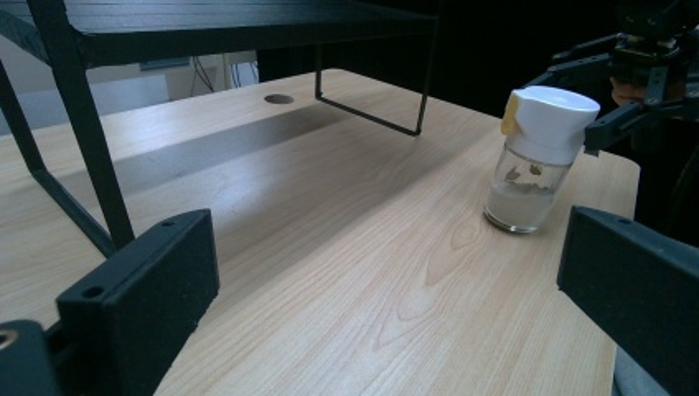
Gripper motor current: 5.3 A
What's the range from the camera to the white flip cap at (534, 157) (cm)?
~37.9 cm
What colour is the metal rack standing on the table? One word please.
Black
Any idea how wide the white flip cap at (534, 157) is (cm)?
~8.0 cm
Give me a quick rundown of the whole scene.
A light wood-grain table has a dark metal rack on the left and a clear container with a lid and pale contents on the right. A second robotic gripper reaches in from the right side, touching or close to the container's top. The camera's own gripper jaws are visible at the lower left and right edges.
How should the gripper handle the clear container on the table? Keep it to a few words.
Grip gently and keep it upright.
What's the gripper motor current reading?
The gripper motor current is 5.3 A.
